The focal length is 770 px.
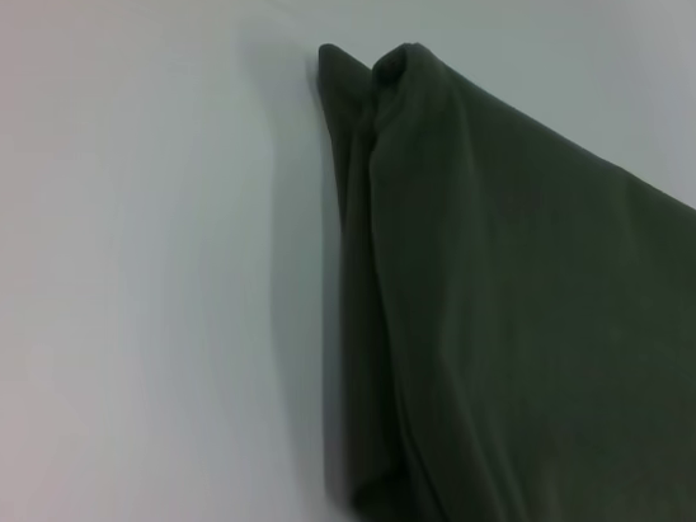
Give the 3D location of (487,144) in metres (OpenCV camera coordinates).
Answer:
(0.060, -0.050, 0.335)

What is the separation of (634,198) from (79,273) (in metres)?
0.292

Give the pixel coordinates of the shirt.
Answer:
(530, 315)

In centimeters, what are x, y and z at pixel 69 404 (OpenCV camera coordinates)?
(-6.1, 3.2, 17.0)

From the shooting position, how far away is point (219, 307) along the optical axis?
208mm

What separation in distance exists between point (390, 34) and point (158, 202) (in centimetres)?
17.4

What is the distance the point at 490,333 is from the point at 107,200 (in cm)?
13.8

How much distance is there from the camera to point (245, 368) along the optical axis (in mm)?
202

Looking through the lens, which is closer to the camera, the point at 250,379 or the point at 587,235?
the point at 250,379

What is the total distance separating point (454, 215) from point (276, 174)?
0.070m

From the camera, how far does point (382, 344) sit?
237 millimetres

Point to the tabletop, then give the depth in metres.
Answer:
(122, 264), 0.198 metres

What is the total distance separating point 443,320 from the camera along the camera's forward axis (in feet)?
0.822

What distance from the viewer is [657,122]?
0.482m

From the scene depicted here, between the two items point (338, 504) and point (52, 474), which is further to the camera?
point (338, 504)

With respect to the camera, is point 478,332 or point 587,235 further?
point 587,235

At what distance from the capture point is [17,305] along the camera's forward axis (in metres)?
0.176

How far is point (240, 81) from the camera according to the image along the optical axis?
26.9 centimetres

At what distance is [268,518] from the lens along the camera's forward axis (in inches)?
7.18
